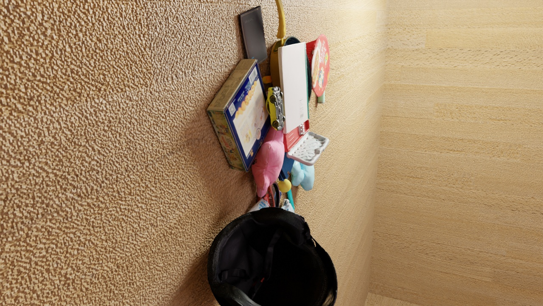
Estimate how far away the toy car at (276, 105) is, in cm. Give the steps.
Endpoints: (272, 87), (277, 130)
Actual span ≈ 10.3 cm
Span in pixels = sqrt((277 - 272)^2 + (130 - 87)^2) = 43 px
Focal length ≈ 390 px
Distance from the camera = focal length * actual span / span in pixels = 390 * 10.3 / 43 = 93.4 cm
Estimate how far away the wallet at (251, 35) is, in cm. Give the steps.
Endpoints: (250, 9), (258, 63)
Actual span ≈ 12.6 cm
Span in pixels = sqrt((258 - 250)^2 + (63 - 9)^2) = 55 px
Distance from the camera = focal length * actual span / span in pixels = 390 * 12.6 / 55 = 89.3 cm
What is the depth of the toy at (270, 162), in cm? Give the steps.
Endpoints: (282, 130), (257, 195)
Actual span ≈ 17.2 cm
Span in pixels = sqrt((282 - 257)^2 + (195 - 130)^2) = 70 px
Distance from the camera = focal length * actual span / span in pixels = 390 * 17.2 / 70 = 95.8 cm
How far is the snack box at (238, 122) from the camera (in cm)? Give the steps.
Endpoints: (229, 75), (249, 168)
Actual span ≈ 21.2 cm
Span in pixels = sqrt((249 - 229)^2 + (168 - 75)^2) = 95 px
Distance from the camera = focal length * actual span / span in pixels = 390 * 21.2 / 95 = 87.0 cm
